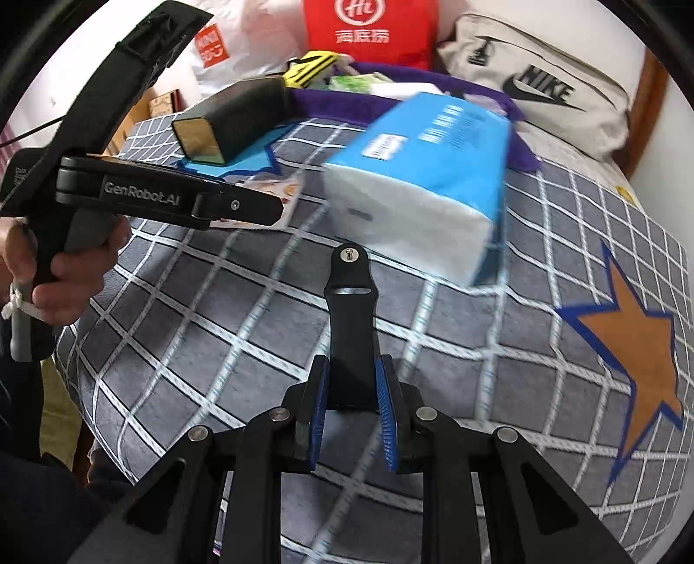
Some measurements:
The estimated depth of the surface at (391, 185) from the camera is 0.112 m.
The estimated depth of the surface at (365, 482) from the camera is 0.093 m.
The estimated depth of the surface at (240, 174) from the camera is 0.215 m.
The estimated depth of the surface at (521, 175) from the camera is 0.198 m.
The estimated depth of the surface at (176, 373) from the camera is 0.125 m.
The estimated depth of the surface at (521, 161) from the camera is 0.200 m.
